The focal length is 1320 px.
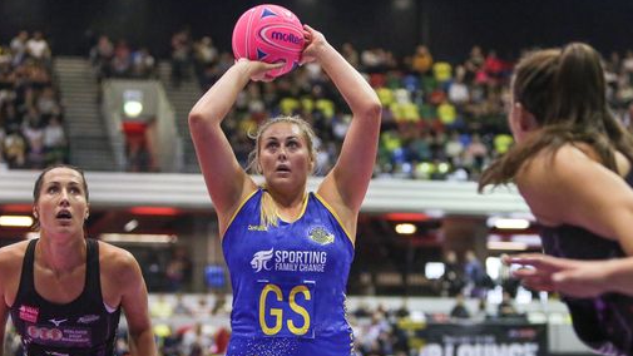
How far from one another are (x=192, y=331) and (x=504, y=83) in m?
14.4

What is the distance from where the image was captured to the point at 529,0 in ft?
121

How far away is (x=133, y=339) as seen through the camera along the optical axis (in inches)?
229

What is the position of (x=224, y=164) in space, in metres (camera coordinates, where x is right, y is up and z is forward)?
(-0.36, 0.05, 5.17)

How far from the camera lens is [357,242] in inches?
1206

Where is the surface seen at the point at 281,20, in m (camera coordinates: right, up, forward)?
(-0.15, 0.67, 5.66)

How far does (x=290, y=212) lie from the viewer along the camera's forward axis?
17.1ft

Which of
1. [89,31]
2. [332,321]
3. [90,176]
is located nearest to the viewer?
[332,321]

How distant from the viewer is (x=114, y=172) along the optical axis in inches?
1122

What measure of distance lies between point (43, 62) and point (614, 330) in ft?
93.3

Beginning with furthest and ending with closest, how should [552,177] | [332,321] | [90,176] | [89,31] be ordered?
[89,31]
[90,176]
[332,321]
[552,177]

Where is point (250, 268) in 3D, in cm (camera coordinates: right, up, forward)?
(-25, -35, 503)

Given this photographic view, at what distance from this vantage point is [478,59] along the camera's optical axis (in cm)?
3380

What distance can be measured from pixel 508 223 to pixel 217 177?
27524mm

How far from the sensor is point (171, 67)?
3275 centimetres

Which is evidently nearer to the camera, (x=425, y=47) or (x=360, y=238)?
(x=360, y=238)

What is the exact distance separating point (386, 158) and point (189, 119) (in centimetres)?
2390

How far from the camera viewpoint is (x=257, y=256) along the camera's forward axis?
16.5 ft

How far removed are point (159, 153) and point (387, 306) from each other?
7.64 m

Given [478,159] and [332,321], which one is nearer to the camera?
[332,321]

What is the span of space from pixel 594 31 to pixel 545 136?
3432cm

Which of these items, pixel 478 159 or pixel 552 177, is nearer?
pixel 552 177

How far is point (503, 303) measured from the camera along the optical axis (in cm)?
2442
